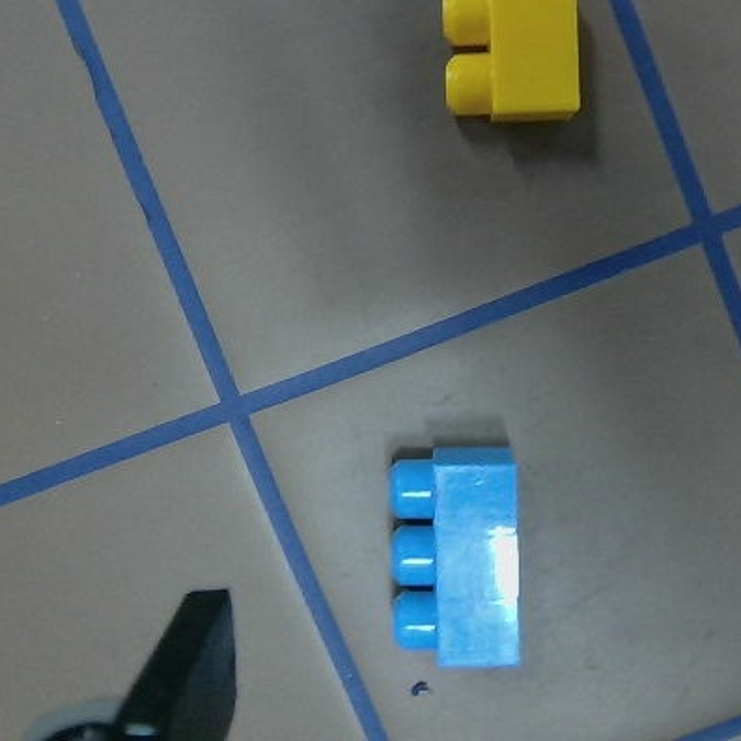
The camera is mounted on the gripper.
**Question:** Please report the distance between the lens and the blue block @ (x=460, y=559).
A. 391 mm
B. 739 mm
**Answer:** A

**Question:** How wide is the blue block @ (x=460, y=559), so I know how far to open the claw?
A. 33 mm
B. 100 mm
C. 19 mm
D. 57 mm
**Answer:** D

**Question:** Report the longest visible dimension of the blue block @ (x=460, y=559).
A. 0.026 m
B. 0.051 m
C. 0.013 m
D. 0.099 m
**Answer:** D

